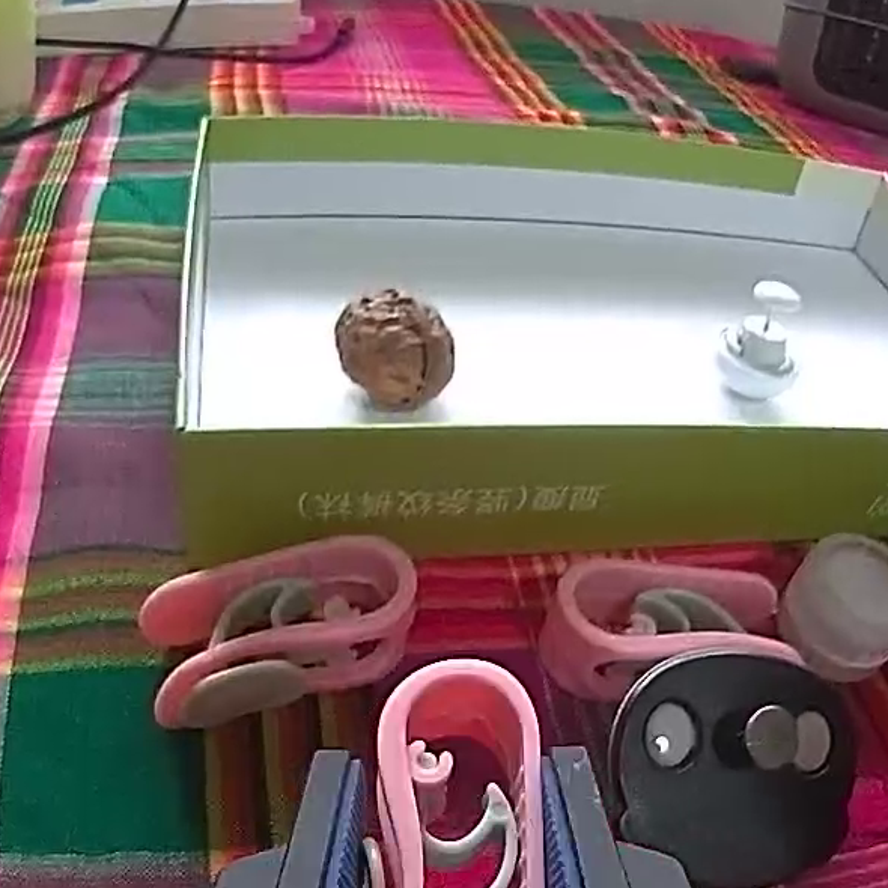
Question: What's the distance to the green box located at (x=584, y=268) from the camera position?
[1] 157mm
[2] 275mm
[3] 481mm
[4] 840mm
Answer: [2]

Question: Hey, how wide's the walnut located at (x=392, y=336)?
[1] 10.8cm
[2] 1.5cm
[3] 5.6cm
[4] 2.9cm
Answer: [4]

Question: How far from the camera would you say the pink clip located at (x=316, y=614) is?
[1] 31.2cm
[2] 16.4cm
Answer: [2]

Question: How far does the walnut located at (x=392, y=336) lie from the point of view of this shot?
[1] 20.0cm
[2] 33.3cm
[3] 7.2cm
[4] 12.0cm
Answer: [1]

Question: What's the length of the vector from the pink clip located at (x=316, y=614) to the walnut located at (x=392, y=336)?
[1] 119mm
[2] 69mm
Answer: [2]

